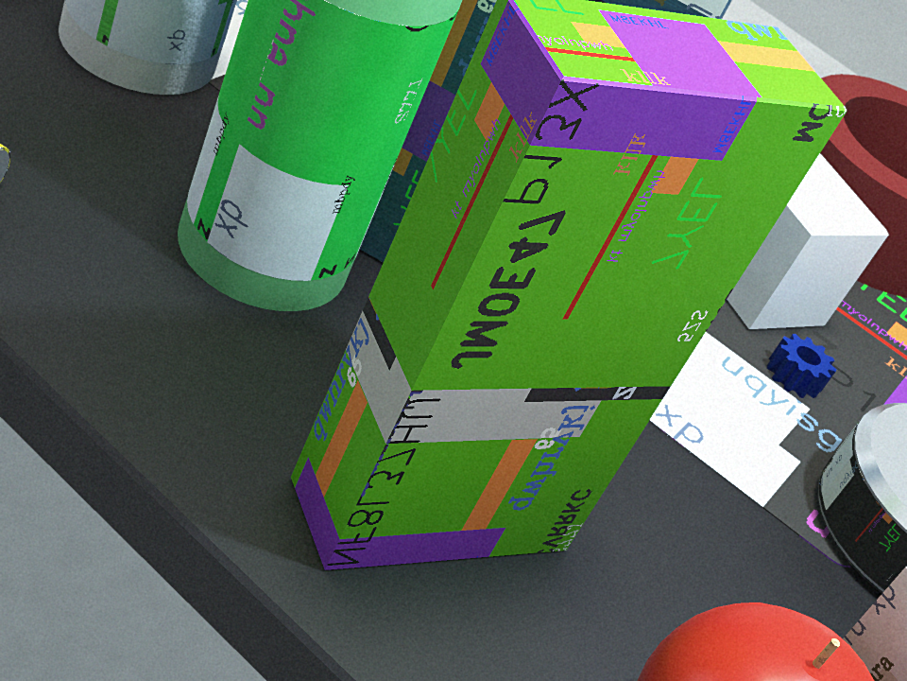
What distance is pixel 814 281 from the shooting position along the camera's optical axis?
61.4cm

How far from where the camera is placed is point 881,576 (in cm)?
52.2

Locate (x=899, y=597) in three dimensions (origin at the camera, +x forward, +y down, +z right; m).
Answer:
(0.429, 0.075, 0.130)

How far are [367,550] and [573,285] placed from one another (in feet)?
0.368

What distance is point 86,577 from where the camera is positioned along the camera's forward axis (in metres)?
1.439

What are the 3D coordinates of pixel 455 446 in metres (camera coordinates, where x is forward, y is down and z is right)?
(0.422, 0.030, 0.001)

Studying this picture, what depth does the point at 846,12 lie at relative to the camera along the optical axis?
3.228 m

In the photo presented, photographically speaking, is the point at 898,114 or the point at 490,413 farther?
the point at 898,114

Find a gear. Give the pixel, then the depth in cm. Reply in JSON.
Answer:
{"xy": [801, 366], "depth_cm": 59.4}

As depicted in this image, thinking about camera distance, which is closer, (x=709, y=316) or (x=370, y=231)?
(x=709, y=316)

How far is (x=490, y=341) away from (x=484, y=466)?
0.056 metres

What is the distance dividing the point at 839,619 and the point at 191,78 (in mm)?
326

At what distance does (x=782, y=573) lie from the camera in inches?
20.42

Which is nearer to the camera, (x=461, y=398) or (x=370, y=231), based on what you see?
(x=461, y=398)

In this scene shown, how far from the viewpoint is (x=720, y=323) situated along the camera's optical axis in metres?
0.619

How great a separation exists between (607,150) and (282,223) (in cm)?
17.1

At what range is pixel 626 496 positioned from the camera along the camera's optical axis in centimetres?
51.9

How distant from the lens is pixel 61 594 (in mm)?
1414
